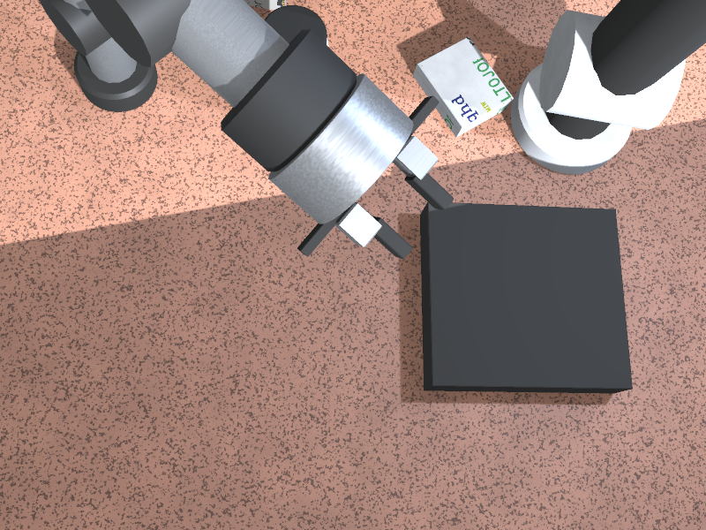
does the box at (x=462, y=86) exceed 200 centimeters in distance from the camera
no
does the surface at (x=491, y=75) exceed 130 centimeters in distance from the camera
no
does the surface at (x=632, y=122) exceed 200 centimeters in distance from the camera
no
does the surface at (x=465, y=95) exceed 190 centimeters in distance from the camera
no
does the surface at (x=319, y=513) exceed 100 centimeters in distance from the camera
no
